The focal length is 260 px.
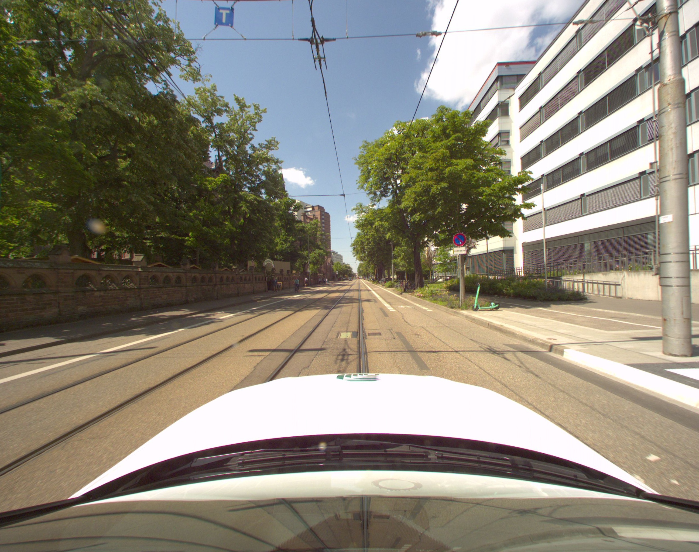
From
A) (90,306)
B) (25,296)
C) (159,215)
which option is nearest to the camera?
(25,296)

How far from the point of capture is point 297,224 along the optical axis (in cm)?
5261

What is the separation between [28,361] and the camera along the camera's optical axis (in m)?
5.51

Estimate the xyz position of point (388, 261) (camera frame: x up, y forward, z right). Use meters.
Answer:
(2.06, 42.72, 5.55)

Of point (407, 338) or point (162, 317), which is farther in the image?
point (162, 317)

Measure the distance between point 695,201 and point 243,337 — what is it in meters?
21.7

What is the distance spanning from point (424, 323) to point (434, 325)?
43 centimetres

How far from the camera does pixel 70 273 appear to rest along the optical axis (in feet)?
32.5

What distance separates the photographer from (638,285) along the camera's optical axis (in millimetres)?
11961

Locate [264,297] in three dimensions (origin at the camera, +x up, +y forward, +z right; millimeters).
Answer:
(-2059, 23842, -8216)

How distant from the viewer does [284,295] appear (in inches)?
1061

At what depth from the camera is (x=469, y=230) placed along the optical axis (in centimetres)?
1270

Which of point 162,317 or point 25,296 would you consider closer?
point 25,296

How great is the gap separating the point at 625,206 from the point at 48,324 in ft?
96.8

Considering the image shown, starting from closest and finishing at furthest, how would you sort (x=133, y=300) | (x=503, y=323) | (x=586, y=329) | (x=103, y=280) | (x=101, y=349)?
(x=101, y=349) → (x=586, y=329) → (x=503, y=323) → (x=103, y=280) → (x=133, y=300)

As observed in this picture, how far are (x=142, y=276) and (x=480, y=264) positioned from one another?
110 feet

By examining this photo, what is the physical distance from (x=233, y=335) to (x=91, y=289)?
8.28m

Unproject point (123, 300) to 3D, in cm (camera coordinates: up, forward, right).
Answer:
(-120, 1222, -1080)

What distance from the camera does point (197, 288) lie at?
17825mm

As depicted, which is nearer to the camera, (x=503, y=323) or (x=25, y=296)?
(x=503, y=323)

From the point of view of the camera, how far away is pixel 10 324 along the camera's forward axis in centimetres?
823

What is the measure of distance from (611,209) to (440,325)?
59.0 feet

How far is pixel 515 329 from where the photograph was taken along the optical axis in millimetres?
7053
